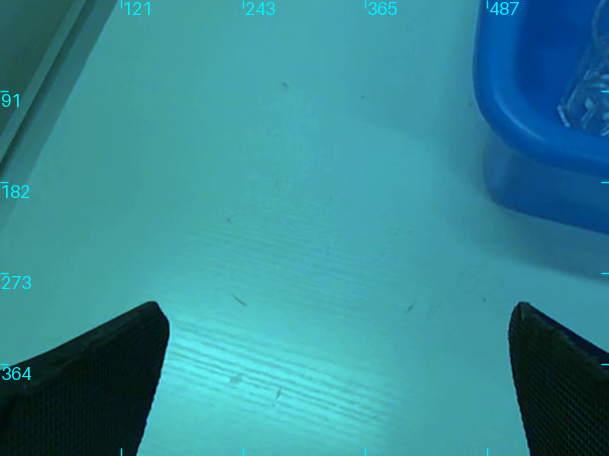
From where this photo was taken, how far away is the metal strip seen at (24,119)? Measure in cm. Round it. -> roughly 47 cm
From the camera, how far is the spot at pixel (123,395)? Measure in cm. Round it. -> roughly 12 cm
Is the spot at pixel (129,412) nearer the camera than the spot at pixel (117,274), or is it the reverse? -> the spot at pixel (129,412)
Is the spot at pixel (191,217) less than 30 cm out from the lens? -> nope
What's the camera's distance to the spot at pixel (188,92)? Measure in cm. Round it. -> roughly 46 cm
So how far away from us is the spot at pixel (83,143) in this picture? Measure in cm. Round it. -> roughly 45 cm
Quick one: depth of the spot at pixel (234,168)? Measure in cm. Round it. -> roughly 43 cm
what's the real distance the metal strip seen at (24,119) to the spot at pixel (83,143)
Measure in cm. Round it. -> roughly 6 cm
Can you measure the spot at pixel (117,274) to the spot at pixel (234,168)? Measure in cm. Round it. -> roughly 11 cm
